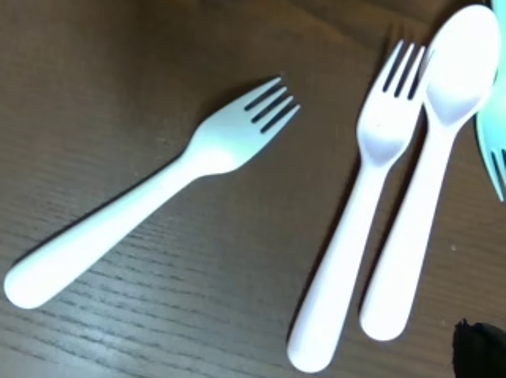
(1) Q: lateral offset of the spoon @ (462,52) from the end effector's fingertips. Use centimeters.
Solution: I'd say 11.6 cm right.
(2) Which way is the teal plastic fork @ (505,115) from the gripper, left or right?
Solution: Right, I think.
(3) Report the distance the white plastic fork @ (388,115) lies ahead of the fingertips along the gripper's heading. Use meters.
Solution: 0.153 m from the fingertips.
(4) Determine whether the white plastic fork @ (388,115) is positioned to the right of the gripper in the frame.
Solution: yes
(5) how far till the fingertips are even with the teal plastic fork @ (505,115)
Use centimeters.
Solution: Roughly 15.5 cm ahead of the tips.
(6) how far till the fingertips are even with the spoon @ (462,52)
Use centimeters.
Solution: 16.0 cm along the approach axis.
